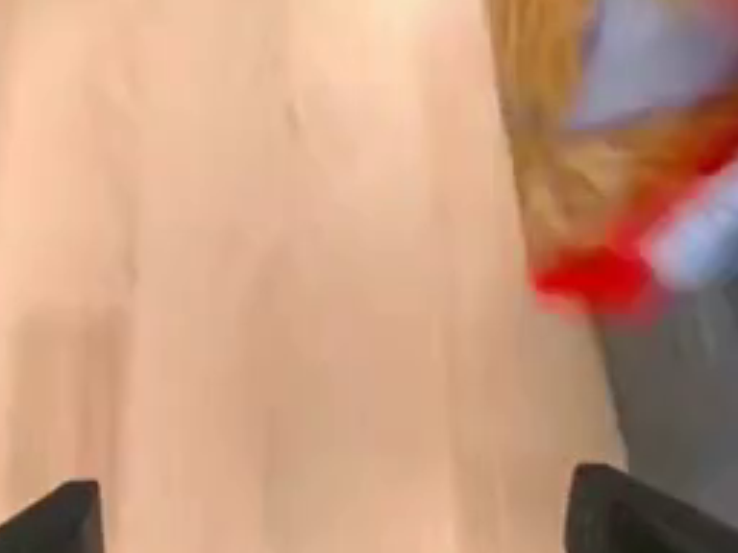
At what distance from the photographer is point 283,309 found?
11.07 inches

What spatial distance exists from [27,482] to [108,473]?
22mm

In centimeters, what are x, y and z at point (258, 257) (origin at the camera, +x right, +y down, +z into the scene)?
(-3.4, -0.6, 28.9)

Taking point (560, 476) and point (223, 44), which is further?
point (223, 44)

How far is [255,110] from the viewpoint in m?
0.32

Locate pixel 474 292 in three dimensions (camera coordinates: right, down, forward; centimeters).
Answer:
(3.1, 0.5, 29.3)

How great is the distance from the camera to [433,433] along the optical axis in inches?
10.51

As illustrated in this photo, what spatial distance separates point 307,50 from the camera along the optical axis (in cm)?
33.2

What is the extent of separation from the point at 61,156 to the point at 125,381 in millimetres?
84

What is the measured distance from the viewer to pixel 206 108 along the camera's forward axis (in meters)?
0.32

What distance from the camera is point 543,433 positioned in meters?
0.27

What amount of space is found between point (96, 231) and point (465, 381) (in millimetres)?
121

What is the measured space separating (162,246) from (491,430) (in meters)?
0.11

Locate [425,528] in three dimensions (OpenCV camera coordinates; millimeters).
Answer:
(15, 68, 252)

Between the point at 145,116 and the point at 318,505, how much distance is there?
143 mm

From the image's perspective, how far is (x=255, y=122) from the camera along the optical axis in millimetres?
315

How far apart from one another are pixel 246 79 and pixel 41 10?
0.08 metres

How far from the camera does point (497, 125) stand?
12.83 inches

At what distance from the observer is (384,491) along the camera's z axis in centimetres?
25.6

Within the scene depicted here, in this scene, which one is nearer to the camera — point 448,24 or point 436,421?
point 436,421

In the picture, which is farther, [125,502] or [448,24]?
[448,24]
